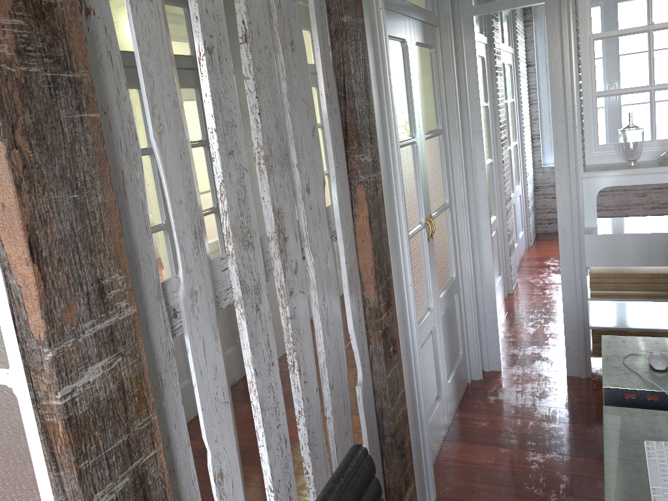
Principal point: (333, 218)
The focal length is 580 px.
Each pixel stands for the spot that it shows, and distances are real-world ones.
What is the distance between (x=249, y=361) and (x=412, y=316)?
1097mm

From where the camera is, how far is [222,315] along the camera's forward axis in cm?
382

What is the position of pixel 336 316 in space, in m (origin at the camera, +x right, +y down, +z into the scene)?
(0.01, 0.31, 1.82)

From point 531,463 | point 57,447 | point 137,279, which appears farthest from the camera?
point 531,463

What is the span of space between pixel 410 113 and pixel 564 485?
5.80 feet

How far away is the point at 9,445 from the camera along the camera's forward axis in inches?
56.1

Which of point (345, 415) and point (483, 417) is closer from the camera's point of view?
point (345, 415)

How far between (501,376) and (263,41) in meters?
2.76

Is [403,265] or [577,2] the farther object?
[577,2]

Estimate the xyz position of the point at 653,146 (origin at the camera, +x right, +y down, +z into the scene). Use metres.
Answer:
(1.82, -0.41, 3.30)

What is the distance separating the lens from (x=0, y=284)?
1282mm

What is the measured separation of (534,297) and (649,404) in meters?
3.12

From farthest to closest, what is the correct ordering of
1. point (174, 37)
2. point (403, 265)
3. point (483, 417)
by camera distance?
point (174, 37)
point (483, 417)
point (403, 265)

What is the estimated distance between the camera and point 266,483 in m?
1.44

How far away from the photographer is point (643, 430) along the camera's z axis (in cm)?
157

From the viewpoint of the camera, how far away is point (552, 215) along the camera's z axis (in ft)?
22.6

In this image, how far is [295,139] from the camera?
1626 mm

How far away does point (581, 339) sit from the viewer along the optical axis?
334cm

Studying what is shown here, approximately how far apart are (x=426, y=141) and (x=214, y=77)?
179 centimetres

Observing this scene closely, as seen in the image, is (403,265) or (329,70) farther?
(403,265)

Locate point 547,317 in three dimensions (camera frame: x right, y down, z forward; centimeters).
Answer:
(161, 75, 435)

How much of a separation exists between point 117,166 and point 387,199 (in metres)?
1.30

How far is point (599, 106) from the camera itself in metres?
3.39
